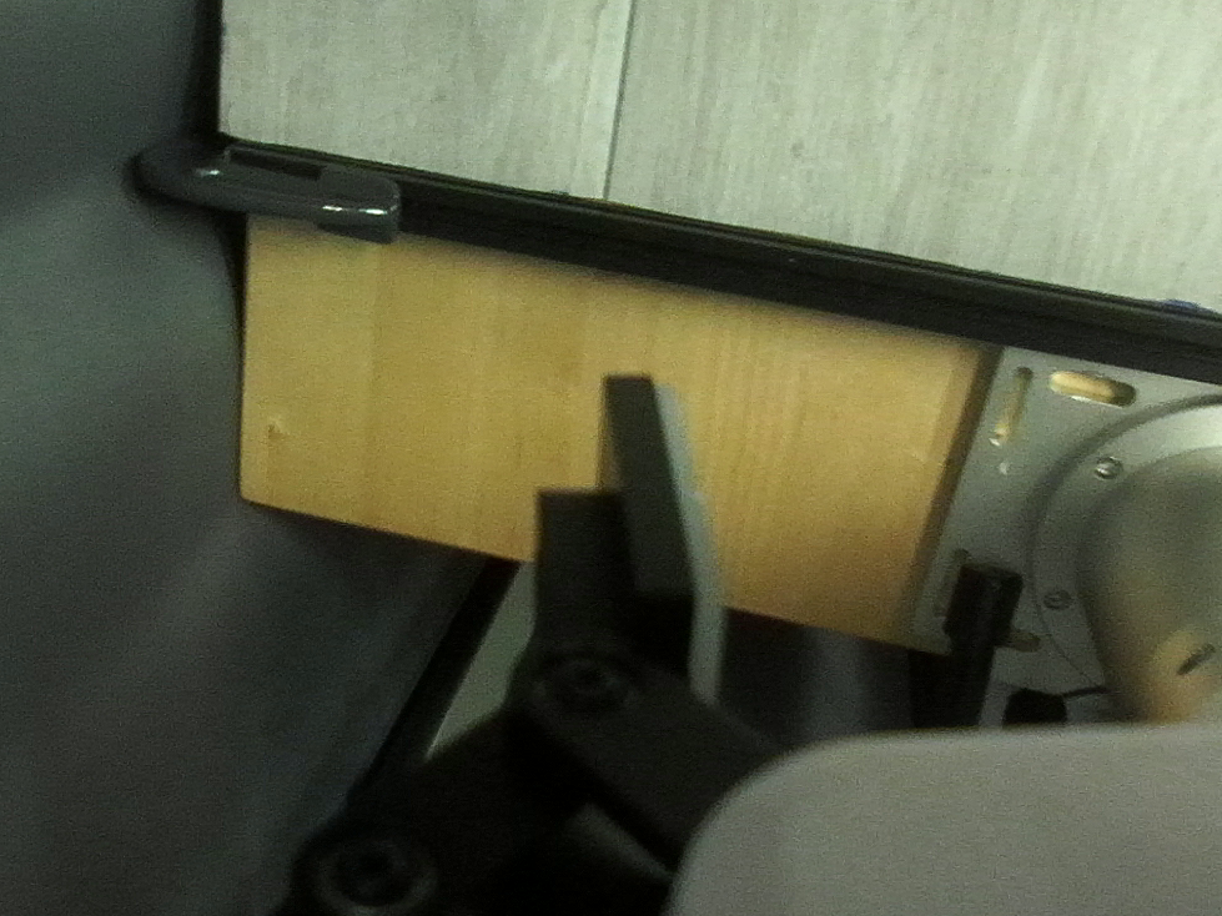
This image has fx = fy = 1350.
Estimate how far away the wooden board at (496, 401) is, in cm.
54.8
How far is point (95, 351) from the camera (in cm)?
49.0
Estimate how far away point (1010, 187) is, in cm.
47.0
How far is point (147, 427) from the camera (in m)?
0.526
